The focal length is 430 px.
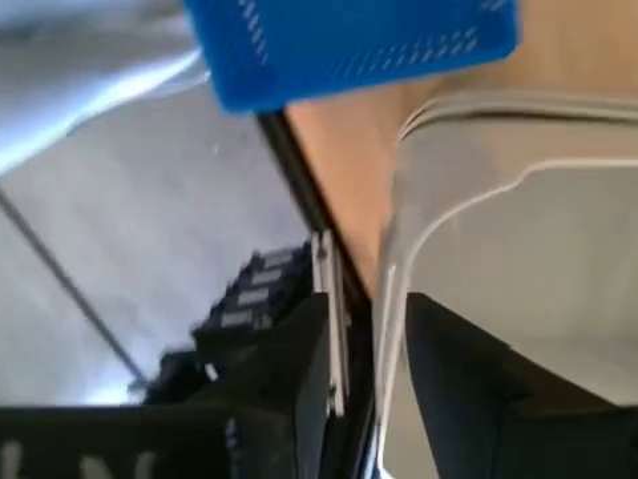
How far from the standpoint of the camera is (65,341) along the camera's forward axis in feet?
7.340

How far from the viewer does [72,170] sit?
5.283 feet

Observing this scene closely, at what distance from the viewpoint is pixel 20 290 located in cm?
211.3

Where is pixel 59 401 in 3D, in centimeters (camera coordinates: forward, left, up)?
(261.7, 156.8, -97.6)

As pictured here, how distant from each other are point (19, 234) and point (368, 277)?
2008mm

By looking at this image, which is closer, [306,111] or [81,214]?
[306,111]

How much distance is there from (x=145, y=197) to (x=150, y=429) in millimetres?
1666

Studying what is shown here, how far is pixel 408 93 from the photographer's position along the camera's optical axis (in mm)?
279

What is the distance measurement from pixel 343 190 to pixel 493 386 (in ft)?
0.990

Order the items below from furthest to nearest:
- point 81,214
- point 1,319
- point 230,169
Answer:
point 1,319, point 81,214, point 230,169

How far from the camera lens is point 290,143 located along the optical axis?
0.355m

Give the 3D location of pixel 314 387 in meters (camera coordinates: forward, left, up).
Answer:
(0.072, 0.001, -0.025)

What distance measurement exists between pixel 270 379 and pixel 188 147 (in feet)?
4.743

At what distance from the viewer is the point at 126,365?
2.201m

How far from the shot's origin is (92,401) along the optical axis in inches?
98.56

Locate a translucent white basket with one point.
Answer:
[572, 266]

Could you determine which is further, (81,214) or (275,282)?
(81,214)

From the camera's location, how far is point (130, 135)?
1.449m
